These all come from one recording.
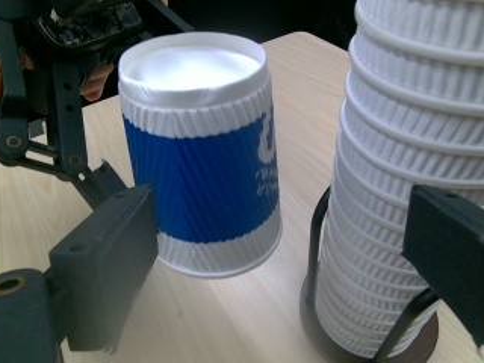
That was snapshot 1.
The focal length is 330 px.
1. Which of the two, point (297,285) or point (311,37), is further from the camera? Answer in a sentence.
Comparing point (297,285) with point (311,37), the object at greater depth is point (311,37).
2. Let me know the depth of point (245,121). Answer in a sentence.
The estimated depth of point (245,121) from the camera is 11.4 cm.
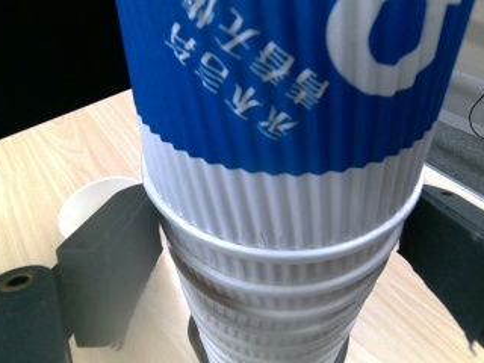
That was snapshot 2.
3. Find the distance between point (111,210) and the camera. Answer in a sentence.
Point (111,210) appears at a camera distance of 8.0 cm.
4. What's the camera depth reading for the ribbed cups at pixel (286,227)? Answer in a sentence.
The range from the camera to the ribbed cups at pixel (286,227) is 5.9 cm.
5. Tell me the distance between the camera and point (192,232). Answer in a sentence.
Seen from the camera, point (192,232) lies at a depth of 6.7 cm.
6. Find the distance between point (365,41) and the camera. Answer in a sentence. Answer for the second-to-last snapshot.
In camera coordinates, point (365,41) has a depth of 11.3 cm.
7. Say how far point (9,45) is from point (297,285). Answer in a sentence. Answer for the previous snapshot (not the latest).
The distance from point (9,45) to point (297,285) is 26.0 cm.
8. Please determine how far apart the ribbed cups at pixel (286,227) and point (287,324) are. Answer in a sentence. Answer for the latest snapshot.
The vector from the ribbed cups at pixel (286,227) to point (287,324) has a length of 3.5 cm.
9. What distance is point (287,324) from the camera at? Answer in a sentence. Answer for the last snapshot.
The camera depth at point (287,324) is 8.1 cm.
